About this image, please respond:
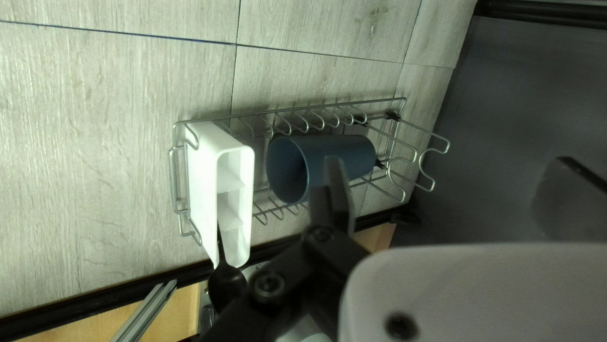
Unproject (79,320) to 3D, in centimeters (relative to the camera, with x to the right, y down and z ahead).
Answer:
(-27.9, 19.1, 43.3)

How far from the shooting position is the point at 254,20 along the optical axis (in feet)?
1.29

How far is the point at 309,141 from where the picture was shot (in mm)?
438

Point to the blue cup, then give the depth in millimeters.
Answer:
(348, 147), 471 millimeters

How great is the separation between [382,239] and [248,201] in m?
0.49

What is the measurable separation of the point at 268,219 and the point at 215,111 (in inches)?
8.16

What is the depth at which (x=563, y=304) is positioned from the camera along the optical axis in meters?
0.07

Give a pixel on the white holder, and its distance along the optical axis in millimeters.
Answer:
[206,180], 343 millimeters

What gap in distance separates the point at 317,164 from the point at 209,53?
0.584 ft

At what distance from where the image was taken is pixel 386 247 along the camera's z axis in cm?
81.4

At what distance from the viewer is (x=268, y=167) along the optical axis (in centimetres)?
47.4

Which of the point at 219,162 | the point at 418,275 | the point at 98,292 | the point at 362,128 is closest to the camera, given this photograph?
the point at 418,275

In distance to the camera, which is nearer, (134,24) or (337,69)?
(134,24)

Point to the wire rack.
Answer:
(316, 110)

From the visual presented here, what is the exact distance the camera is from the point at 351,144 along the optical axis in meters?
0.48

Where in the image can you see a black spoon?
(228, 285)

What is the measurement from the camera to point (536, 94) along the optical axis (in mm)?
595

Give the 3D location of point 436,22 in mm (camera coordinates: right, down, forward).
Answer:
(228, -247, 574)

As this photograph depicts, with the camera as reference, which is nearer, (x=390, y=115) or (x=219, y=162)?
(x=219, y=162)

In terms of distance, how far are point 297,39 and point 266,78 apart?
0.06m

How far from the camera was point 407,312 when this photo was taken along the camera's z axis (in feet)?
0.23
